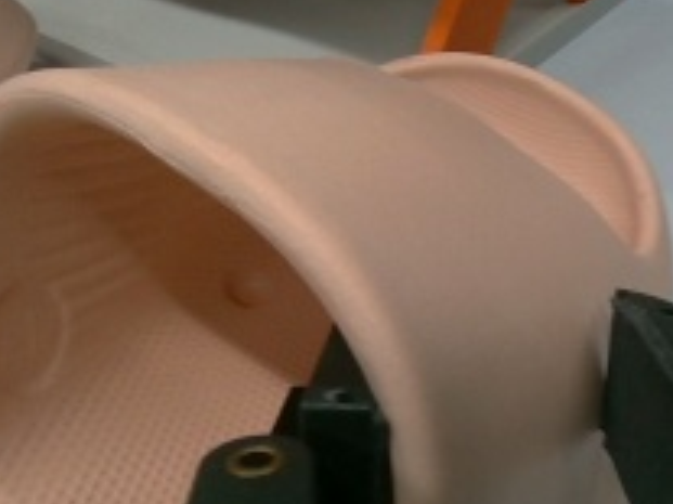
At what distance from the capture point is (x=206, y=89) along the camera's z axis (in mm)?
78

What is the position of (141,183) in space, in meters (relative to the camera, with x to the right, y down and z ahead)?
(-0.035, -0.012, 0.137)

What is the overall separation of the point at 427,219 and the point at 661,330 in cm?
3.1

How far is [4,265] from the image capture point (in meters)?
0.126

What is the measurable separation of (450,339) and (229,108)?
0.032 meters

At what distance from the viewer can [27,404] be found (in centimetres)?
13.6

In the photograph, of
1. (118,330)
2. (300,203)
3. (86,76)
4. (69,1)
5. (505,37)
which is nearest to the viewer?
(300,203)

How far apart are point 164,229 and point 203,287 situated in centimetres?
1.6

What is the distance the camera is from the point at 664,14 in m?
0.293

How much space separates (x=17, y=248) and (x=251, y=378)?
2.05 inches

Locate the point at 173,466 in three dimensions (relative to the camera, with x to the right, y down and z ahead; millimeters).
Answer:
(-30, 40, 135)

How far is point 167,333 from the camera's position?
5.95 inches

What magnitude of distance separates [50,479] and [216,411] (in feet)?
0.104

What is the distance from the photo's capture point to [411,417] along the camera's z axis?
62 mm

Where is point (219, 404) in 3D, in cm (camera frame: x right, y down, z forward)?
(-2.3, 3.2, 14.8)

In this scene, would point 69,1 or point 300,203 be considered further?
point 69,1

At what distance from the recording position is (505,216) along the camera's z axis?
83mm

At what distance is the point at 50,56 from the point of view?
11.19 inches

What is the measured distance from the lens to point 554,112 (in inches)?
7.35

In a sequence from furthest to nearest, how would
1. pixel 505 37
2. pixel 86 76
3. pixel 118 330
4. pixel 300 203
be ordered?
pixel 505 37
pixel 118 330
pixel 86 76
pixel 300 203

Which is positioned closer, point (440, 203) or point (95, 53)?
point (440, 203)
